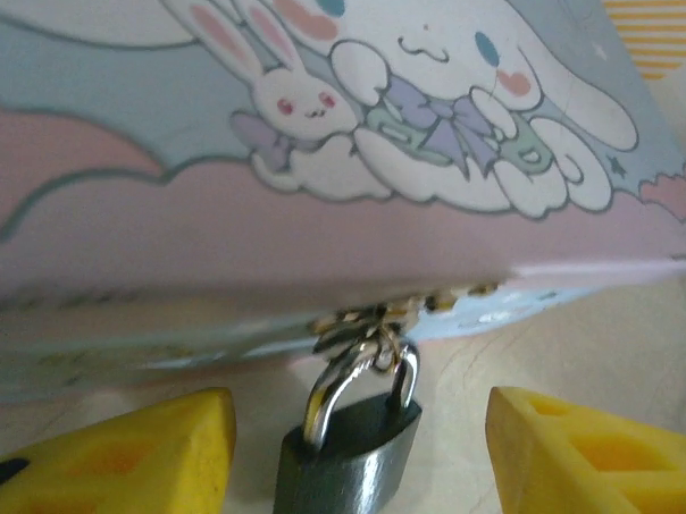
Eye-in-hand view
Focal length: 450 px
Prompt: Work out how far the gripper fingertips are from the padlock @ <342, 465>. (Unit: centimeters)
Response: 1.2

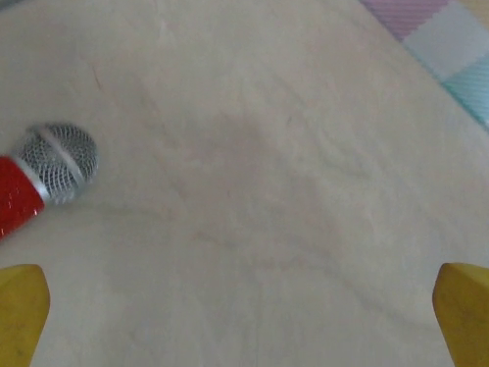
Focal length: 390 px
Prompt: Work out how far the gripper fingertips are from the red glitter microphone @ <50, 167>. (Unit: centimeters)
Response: 16.2

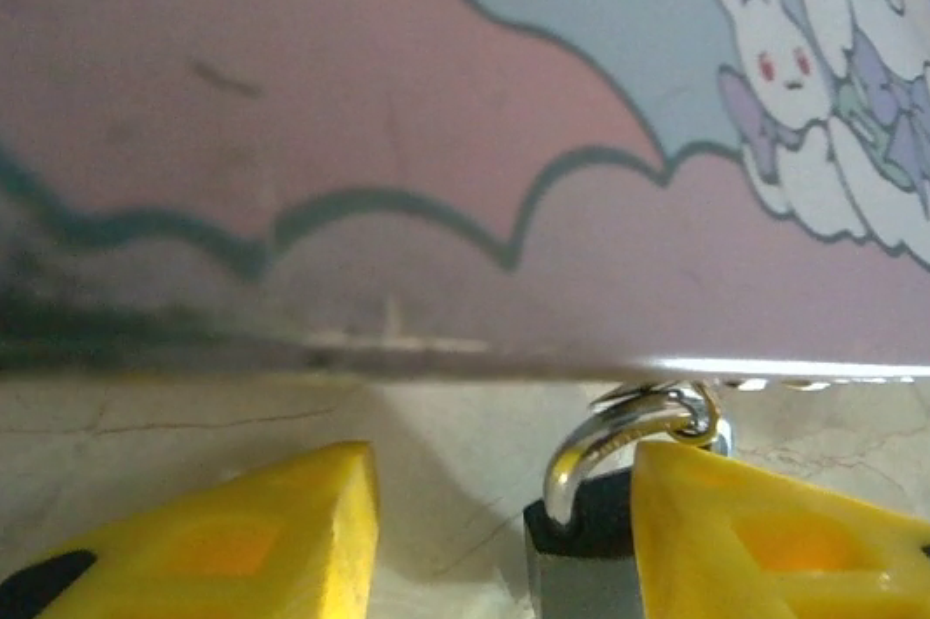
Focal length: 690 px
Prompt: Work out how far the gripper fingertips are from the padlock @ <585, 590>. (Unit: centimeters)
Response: 2.1

